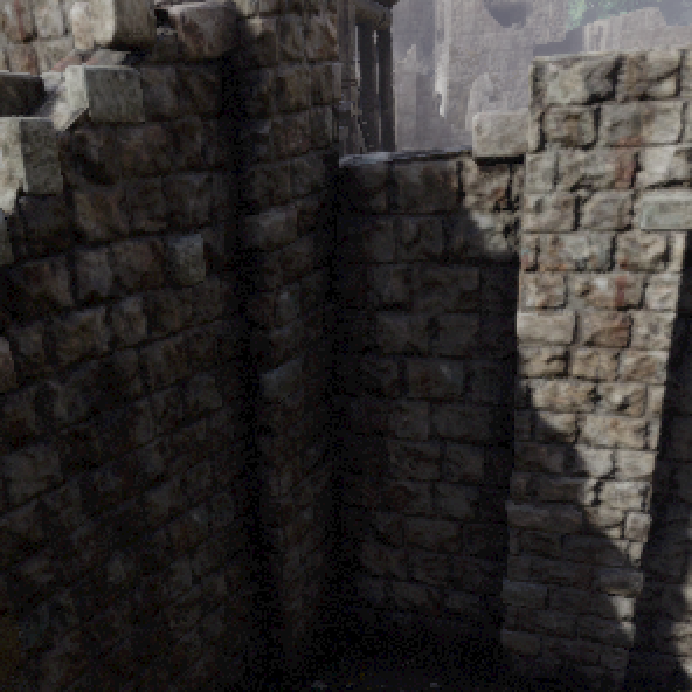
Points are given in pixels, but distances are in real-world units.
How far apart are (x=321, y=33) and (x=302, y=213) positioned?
4.99ft

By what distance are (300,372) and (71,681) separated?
369cm

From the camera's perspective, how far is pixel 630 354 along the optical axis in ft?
23.9

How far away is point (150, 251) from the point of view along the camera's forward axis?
608 cm

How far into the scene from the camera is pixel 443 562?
879 centimetres

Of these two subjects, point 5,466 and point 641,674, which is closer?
point 5,466

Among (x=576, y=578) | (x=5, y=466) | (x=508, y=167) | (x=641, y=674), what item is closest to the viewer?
(x=5, y=466)

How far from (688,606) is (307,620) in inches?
164

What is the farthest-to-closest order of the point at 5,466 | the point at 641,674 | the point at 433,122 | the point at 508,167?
the point at 433,122, the point at 641,674, the point at 508,167, the point at 5,466

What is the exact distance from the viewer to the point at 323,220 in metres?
7.81

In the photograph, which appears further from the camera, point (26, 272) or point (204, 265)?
point (204, 265)

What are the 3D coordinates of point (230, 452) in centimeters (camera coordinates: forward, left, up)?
(728, 116, -107)

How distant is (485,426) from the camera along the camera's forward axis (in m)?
8.22

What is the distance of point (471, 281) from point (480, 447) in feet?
5.83

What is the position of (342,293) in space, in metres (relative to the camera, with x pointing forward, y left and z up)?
(8.21, 0.08, 0.49)

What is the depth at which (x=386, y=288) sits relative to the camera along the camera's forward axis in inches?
318

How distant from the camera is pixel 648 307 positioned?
7.16m

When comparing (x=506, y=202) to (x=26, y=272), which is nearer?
(x=26, y=272)

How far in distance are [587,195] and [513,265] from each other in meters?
0.95

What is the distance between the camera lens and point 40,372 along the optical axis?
517 centimetres

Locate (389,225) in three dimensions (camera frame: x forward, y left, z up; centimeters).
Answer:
(791, -37, 111)

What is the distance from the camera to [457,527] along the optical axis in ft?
28.3

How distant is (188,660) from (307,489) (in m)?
2.27
